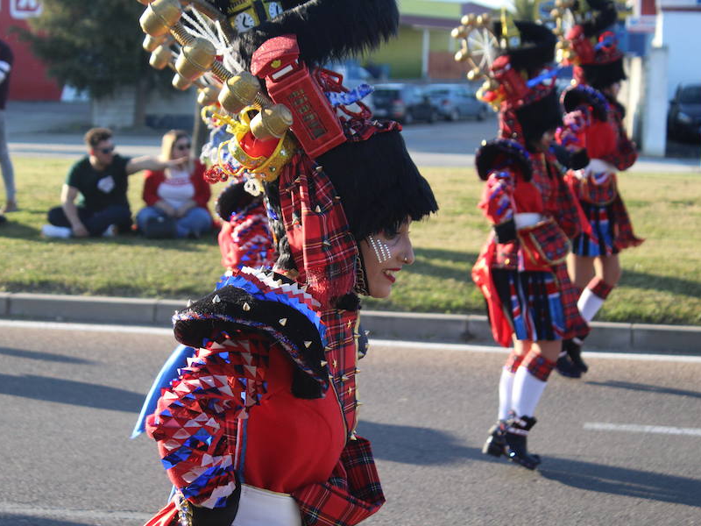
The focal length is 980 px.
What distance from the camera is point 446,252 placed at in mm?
9118

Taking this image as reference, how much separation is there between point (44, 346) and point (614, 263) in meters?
3.87

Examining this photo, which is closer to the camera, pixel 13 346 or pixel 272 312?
pixel 272 312

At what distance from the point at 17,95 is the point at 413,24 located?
18739 mm

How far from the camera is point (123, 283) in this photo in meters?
7.82

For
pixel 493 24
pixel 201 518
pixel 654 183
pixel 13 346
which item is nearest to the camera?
pixel 201 518

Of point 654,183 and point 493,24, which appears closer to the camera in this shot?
point 493,24

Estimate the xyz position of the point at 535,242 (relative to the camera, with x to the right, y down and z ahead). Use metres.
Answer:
(0.89, -0.10, 4.73)

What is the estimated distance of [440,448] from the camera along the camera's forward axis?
5063 millimetres

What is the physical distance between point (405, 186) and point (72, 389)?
3.98m

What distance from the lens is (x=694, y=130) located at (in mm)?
22150

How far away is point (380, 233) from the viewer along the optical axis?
92.7 inches

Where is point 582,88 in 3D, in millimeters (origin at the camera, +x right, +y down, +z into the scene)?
(1514, -1142, 6445)

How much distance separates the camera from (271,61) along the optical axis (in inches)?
86.9

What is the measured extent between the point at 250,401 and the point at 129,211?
8.08 m

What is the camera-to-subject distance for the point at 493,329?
4.95m

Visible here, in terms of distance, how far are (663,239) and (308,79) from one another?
833 centimetres

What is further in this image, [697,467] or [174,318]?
[697,467]

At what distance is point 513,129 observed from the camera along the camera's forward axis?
493cm

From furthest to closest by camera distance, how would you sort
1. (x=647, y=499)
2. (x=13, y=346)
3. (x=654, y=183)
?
(x=654, y=183), (x=13, y=346), (x=647, y=499)

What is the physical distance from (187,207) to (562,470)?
5.83 metres

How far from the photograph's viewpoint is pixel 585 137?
648cm

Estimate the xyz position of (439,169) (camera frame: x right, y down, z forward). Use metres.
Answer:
(1.49, -1.56, 16.43)
